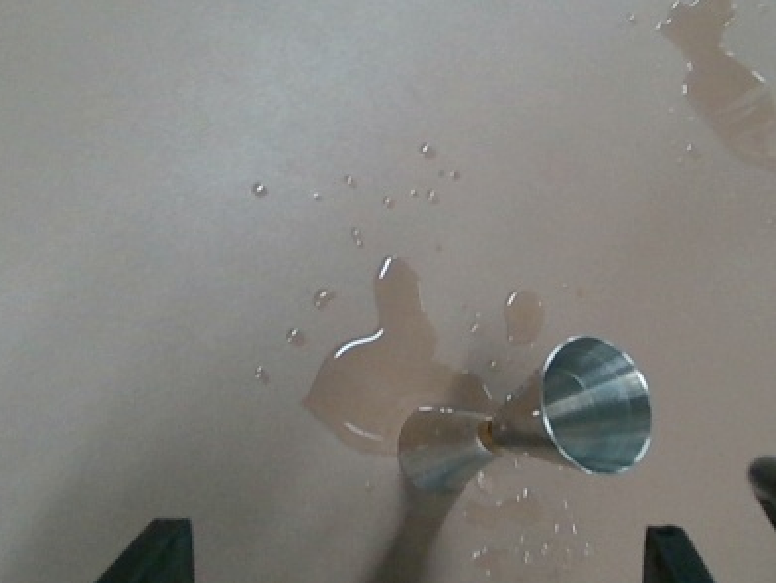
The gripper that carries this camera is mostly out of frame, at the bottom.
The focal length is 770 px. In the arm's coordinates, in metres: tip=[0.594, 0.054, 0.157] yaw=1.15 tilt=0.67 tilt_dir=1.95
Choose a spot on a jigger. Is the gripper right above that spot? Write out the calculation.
Jigger: pixel (581, 412)
Spot straight below the gripper: (242, 570)
Error right in the image ~ 0.095 m
Error up in the image ~ 0.051 m
Image right, in the arm's axes = (cos(yaw), sin(yaw)) = (cos(1.15), sin(1.15)) = (0.408, 0.913)
Image up, in the arm's axes = (-sin(yaw), cos(yaw)) = (-0.913, 0.408)
Move = error right * image right + error up * image up = 0.095 * (0.408, 0.913) + 0.051 * (-0.913, 0.408) = (-0.008, 0.108) m
Target = tip + move = (0.594, 0.054) + (-0.008, 0.108) = (0.586, 0.162) m
Length of the move = sqrt((-0.008)**2 + 0.108**2) = 0.108 m
Lined up (within 0.02 m)? 0.108 >= 0.02, so no
